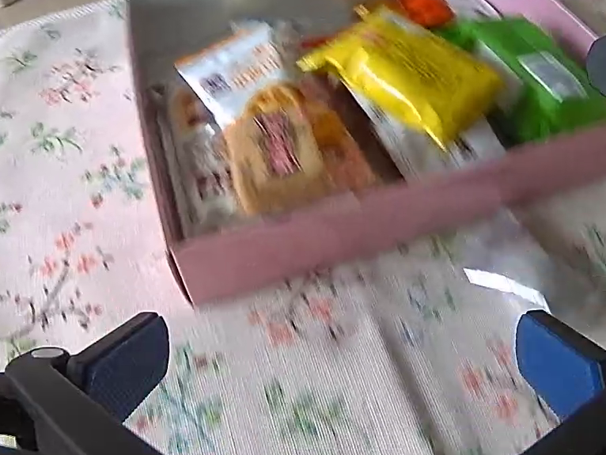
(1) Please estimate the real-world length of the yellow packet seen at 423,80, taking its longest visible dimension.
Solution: about 7.6 centimeters
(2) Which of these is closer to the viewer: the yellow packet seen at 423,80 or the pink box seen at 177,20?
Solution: the yellow packet
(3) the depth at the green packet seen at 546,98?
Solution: about 27.1 centimeters
